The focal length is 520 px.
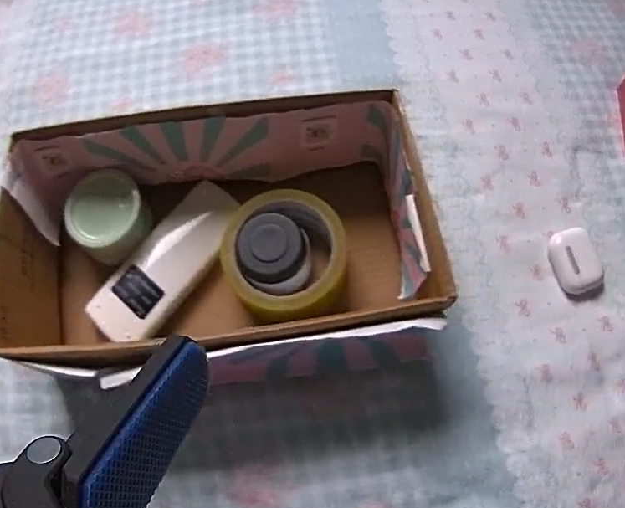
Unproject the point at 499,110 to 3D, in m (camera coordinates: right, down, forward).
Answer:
(0.194, -0.150, 0.500)

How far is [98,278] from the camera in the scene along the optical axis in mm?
429

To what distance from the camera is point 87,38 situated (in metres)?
0.537

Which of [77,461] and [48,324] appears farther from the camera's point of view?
[48,324]

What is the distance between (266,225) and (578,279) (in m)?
0.274

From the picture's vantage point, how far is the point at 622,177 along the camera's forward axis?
0.466 meters

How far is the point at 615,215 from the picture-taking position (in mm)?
450

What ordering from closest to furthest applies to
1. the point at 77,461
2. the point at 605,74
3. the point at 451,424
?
the point at 77,461 → the point at 451,424 → the point at 605,74

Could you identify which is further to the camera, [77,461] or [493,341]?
[493,341]

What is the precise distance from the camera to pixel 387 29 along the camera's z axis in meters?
0.542

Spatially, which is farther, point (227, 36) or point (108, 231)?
point (227, 36)

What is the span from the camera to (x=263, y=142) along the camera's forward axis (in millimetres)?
411

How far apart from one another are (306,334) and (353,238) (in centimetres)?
14.5

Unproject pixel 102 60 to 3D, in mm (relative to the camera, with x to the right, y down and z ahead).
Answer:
(-248, -208, 524)

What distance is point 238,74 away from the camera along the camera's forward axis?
0.513 m

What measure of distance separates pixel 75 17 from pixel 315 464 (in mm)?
566

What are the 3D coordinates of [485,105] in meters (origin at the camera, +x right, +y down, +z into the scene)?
(0.179, -0.157, 0.503)

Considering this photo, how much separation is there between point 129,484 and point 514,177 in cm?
46.2

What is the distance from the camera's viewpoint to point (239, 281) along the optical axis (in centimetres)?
39.0

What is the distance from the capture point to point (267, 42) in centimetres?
53.1

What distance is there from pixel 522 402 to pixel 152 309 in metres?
0.307

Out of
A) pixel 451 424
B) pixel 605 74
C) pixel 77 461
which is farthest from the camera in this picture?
pixel 605 74

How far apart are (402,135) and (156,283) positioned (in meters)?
0.228
